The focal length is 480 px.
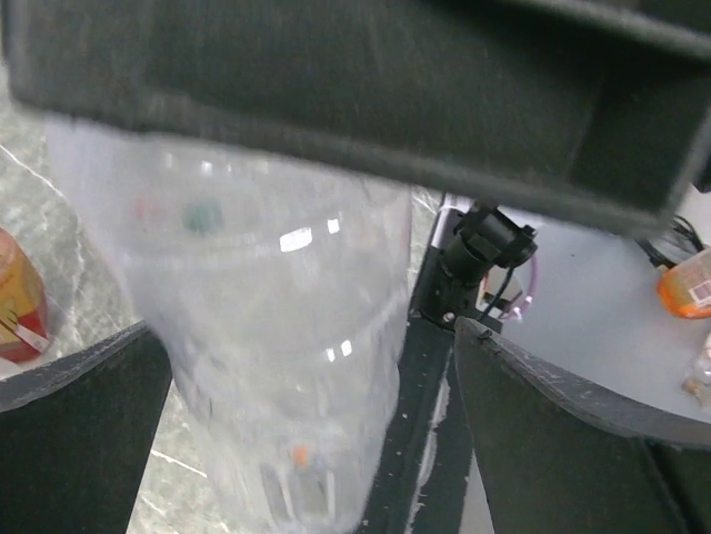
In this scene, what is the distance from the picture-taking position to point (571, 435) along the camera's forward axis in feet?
0.257

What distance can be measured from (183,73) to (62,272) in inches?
20.76

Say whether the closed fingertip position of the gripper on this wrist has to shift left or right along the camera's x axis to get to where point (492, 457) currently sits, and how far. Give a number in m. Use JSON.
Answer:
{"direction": "right", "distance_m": 0.045}

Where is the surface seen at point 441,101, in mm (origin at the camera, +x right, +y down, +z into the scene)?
(11, -21, 61)

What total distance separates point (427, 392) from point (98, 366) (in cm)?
49.5

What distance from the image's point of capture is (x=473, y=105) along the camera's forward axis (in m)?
0.063

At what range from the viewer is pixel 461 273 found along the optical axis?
2.107ft

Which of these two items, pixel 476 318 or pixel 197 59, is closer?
pixel 197 59

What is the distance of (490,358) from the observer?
0.119 m

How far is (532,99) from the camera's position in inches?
2.60

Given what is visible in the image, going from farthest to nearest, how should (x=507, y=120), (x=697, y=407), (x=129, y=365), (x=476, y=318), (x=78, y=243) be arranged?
(x=697, y=407)
(x=476, y=318)
(x=78, y=243)
(x=129, y=365)
(x=507, y=120)

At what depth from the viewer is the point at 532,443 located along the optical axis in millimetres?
93

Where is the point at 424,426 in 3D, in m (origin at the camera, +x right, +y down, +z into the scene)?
(0.076, 0.177, 0.534)

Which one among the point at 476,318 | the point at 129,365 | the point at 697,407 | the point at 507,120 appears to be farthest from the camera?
the point at 697,407

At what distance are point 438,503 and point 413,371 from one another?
5.60 inches

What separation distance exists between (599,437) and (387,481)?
0.462 meters

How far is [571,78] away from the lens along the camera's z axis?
6.7cm

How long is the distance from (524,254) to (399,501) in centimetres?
30.9

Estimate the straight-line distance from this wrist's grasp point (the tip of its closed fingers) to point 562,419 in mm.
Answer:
82

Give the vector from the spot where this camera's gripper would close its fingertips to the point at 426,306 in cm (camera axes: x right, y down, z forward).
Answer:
(10.3, 3.2, 47.3)

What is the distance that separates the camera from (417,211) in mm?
717

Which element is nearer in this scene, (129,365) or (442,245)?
(129,365)

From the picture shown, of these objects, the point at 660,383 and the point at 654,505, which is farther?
the point at 660,383

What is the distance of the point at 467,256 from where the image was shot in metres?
0.622

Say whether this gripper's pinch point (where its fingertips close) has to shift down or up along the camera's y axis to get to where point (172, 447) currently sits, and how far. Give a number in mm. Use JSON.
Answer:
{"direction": "down", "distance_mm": 151}

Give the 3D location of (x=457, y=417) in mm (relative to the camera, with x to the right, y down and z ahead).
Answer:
(116, 172, 552)

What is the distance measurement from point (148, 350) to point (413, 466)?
441mm
